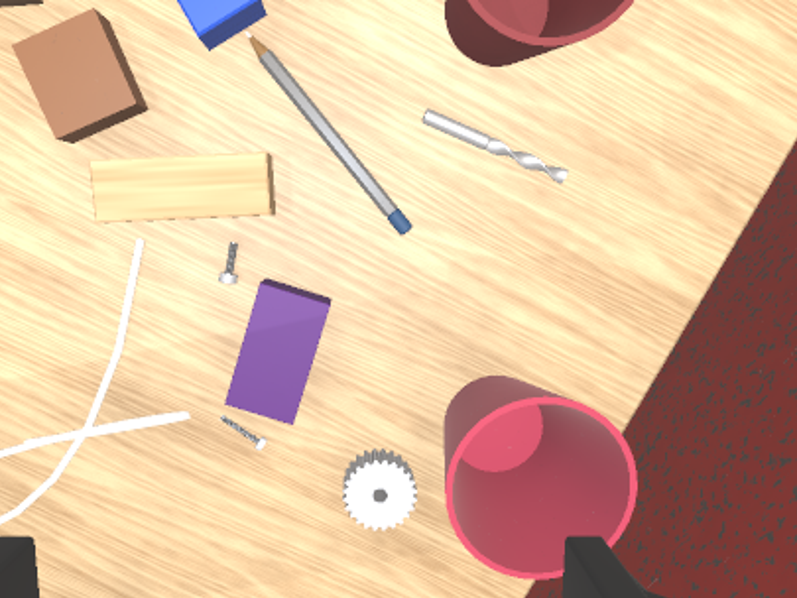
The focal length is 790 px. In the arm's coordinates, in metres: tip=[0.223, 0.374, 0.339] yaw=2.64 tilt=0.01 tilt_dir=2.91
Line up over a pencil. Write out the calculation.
Pencil: at (331, 136)
Going straight down, the gripper lands at: (330, 331)
Offset right in the image ≈ 0.001 m
Offset up in the image ≈ 0.100 m
Image right, in the arm's axes = (cos(yaw), sin(yaw)) = (cos(2.64), sin(2.64)) = (-0.877, 0.481)
Image up, in the arm's axes = (-sin(yaw), cos(yaw)) = (-0.481, -0.877)
Move = offset right * image right + offset up * image up = 0.001 * (-0.877, 0.481) + 0.100 * (-0.481, -0.877) = (-0.049, -0.087) m
Target = tip + move = (0.223, 0.374) + (-0.049, -0.087) = (0.174, 0.287) m
Length of the move = sqrt((-0.049)^2 + (-0.087)^2) = 0.100 m
Lined up to begin with (within 0.02 m)? 0.100 >= 0.02, so no
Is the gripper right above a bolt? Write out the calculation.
Bolt: at (229, 268)
Going straight down, the gripper lands at: (330, 331)
Offset right in the image ≈ -0.053 m
Offset up in the image ≈ 0.034 m
Image right, in the arm's axes = (cos(yaw), sin(yaw)) = (cos(2.64), sin(2.64)) = (-0.877, 0.481)
Image up, in the arm's axes = (-sin(yaw), cos(yaw)) = (-0.481, -0.877)
Move = offset right * image right + offset up * image up = -0.053 * (-0.877, 0.481) + 0.034 * (-0.481, -0.877) = (0.030, -0.055) m
Target = tip + move = (0.223, 0.374) + (0.030, -0.055) = (0.253, 0.319) m
Length of the move = sqrt(0.030^2 + (-0.055)^2) = 0.063 m
Lined up (within 0.02 m)? 0.063 >= 0.02, so no
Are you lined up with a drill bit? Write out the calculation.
Drill bit: at (489, 144)
Going straight down, the gripper lands at: (330, 331)
Offset right in the image ≈ 0.082 m
Offset up in the image ≈ 0.096 m
Image right, in the arm's axes = (cos(yaw), sin(yaw)) = (cos(2.64), sin(2.64)) = (-0.877, 0.481)
Image up, in the arm's axes = (-sin(yaw), cos(yaw)) = (-0.481, -0.877)
Move = offset right * image right + offset up * image up = 0.082 * (-0.877, 0.481) + 0.096 * (-0.481, -0.877) = (-0.118, -0.045) m
Target = tip + move = (0.223, 0.374) + (-0.118, -0.045) = (0.105, 0.329) m
Length of the move = sqrt((-0.118)^2 + (-0.045)^2) = 0.126 m
Lined up (within 0.02 m)? 0.126 >= 0.02, so no
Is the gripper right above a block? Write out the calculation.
Block: at (278, 351)
Going straight down, the gripper lands at: (330, 331)
Offset right in the image ≈ -0.025 m
Offset up in the image ≈ -0.006 m
Image right, in the arm's axes = (cos(yaw), sin(yaw)) = (cos(2.64), sin(2.64)) = (-0.877, 0.481)
Image up, in the arm's axes = (-sin(yaw), cos(yaw)) = (-0.481, -0.877)
Move = offset right * image right + offset up * image up = -0.025 * (-0.877, 0.481) + (-0.006) * (-0.481, -0.877) = (0.025, -0.007) m
Target = tip + move = (0.223, 0.374) + (0.025, -0.007) = (0.248, 0.367) m
Length of the move = sqrt(0.025^2 + (-0.007)^2) = 0.026 m
Lined up (within 0.02 m)? 0.026 >= 0.02, so no
